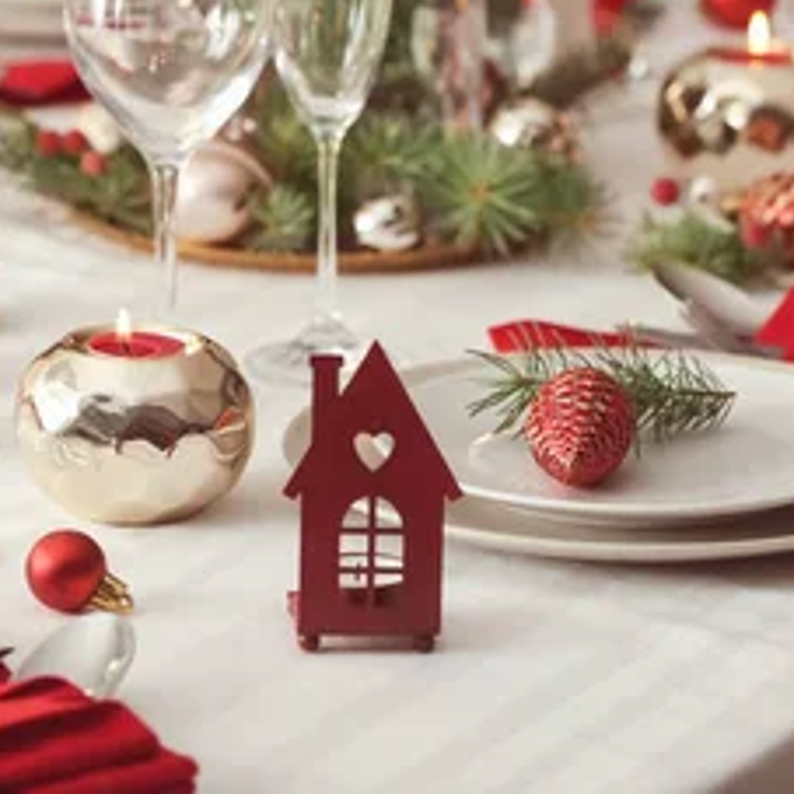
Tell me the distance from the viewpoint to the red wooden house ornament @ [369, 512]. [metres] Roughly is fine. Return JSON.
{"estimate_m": 1.6}
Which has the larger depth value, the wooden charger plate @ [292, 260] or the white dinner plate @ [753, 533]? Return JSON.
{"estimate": "wooden charger plate"}
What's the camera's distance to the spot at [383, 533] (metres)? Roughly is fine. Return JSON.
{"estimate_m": 1.6}
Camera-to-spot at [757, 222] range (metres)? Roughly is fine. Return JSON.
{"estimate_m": 2.0}
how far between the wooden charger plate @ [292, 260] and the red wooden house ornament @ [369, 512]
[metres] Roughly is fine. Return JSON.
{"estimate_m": 0.4}
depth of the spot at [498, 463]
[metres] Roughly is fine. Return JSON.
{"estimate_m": 1.7}
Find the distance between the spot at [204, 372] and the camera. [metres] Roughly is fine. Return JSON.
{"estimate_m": 1.6}
